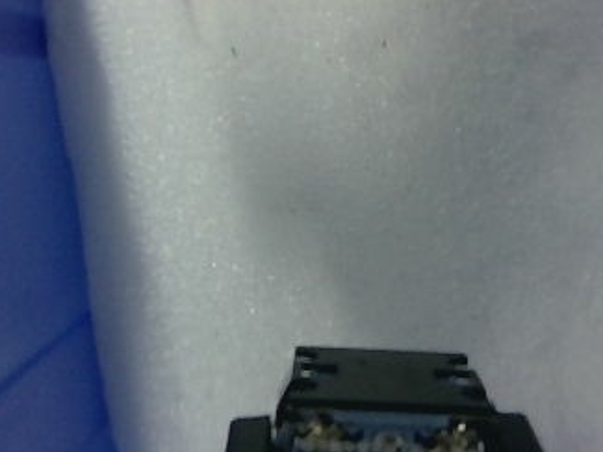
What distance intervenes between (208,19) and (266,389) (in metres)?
0.103

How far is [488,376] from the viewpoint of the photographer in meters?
0.238

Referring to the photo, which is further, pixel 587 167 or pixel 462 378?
pixel 587 167

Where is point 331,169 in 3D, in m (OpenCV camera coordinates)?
(0.008, -0.015, 0.231)

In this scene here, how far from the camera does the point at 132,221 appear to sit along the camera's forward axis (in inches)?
9.28

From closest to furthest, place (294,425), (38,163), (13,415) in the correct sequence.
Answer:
(294,425) → (13,415) → (38,163)

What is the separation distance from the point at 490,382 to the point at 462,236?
0.041m

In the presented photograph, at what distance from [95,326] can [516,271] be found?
0.116 meters

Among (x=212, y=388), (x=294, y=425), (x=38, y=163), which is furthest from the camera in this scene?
(x=212, y=388)

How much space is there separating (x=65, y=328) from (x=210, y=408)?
0.152 ft

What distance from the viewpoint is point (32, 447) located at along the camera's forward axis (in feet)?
0.661

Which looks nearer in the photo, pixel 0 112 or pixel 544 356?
pixel 0 112

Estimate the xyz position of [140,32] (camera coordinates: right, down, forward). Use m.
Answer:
(-0.043, -0.052, 0.228)

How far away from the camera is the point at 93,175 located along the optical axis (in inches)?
9.23

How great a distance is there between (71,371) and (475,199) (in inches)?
4.53

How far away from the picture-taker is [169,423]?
244mm

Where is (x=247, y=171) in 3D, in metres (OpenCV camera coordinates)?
(-0.015, -0.015, 0.232)

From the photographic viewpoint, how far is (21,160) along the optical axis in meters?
0.210

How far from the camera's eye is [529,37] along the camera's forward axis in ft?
0.732

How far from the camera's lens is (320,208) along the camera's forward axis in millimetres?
233

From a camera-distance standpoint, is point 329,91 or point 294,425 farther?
point 329,91

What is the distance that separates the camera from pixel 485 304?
23.5cm

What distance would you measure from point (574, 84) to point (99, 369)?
151 millimetres
